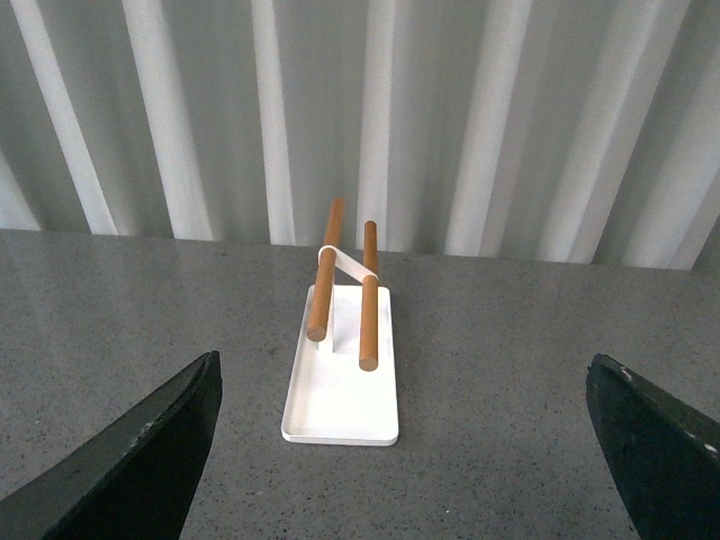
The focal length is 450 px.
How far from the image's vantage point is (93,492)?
60 mm

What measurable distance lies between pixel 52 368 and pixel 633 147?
78.6 centimetres

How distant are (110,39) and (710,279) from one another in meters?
0.938

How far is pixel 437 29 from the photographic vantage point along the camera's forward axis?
55.3cm

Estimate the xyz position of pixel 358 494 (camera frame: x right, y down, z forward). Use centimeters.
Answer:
(-0.1, 17.6, 36.1)

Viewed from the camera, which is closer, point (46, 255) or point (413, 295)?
point (413, 295)

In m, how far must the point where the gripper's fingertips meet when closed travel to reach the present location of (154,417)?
0.051

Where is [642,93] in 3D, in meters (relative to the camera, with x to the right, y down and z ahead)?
(0.368, -0.237, 0.577)

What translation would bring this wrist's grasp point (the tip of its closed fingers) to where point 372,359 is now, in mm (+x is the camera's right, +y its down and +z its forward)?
(1, 41, 235)

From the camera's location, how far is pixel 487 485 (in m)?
0.374

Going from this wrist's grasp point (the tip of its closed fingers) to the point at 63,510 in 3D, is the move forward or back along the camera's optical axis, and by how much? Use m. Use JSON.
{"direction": "back", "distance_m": 0.044}

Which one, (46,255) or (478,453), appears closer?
(478,453)

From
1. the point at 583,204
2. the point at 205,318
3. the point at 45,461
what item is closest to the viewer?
the point at 45,461

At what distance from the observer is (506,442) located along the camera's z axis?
0.411 metres

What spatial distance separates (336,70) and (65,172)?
45.1 centimetres

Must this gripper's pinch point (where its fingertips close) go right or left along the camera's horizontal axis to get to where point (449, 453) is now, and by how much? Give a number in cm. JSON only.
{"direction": "right", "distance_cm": 7.1}

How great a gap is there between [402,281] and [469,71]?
0.294m

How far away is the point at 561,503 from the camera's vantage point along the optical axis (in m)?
0.362

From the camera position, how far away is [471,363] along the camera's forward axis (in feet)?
1.639

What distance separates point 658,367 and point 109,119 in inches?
31.07

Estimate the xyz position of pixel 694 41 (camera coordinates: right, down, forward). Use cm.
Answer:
(42.6, -29.9, 56.7)

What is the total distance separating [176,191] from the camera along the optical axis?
26.81 inches

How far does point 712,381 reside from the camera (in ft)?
1.631

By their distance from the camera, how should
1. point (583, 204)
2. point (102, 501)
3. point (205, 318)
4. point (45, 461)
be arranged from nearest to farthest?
point (102, 501) < point (45, 461) < point (205, 318) < point (583, 204)

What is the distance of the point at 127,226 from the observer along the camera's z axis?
729mm
